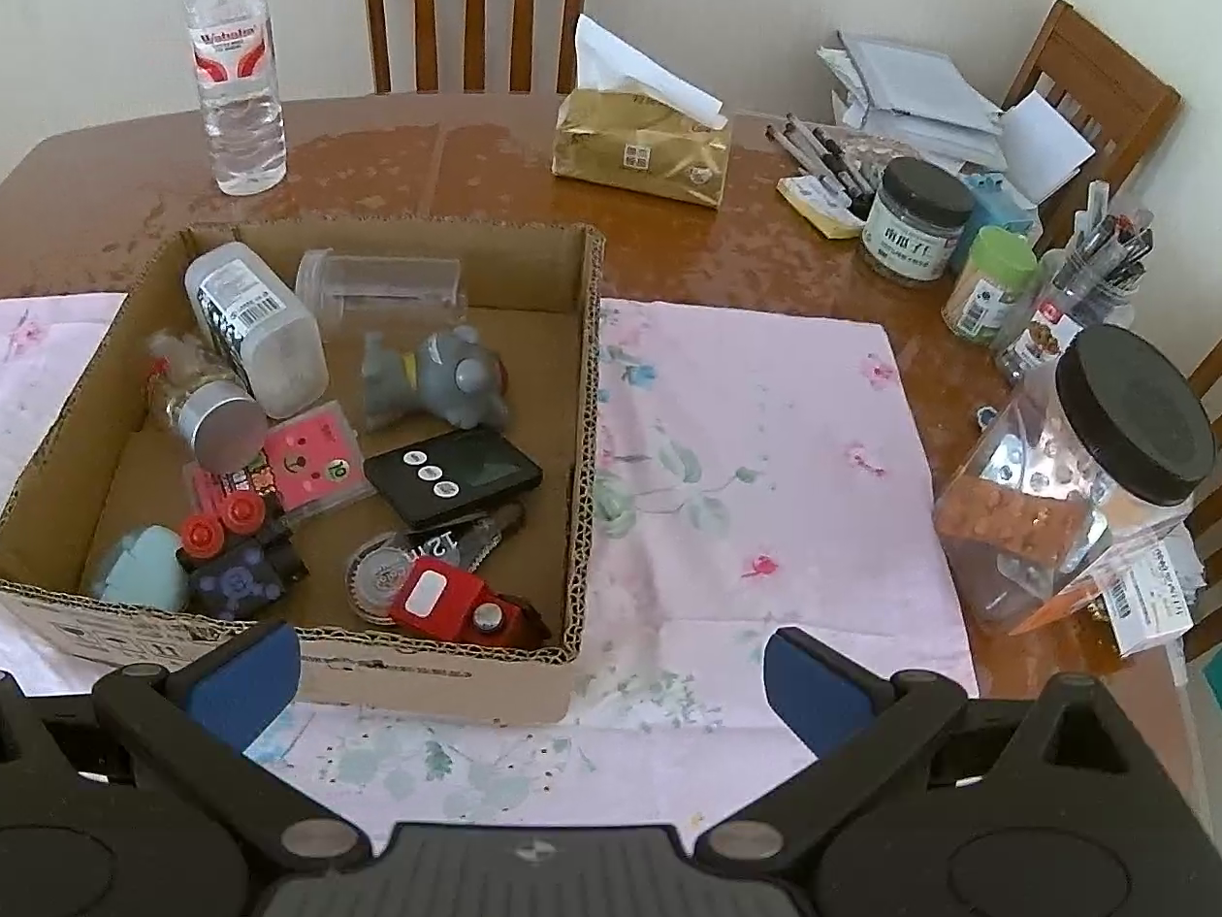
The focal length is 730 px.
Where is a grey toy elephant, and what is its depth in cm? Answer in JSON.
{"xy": [448, 376], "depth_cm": 33.7}
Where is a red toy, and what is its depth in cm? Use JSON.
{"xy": [442, 604], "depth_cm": 25.6}
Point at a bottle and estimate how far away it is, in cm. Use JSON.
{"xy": [227, 4], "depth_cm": 39.4}
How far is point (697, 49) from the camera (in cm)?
114.7
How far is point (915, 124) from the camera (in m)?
0.914
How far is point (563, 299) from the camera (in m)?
0.414
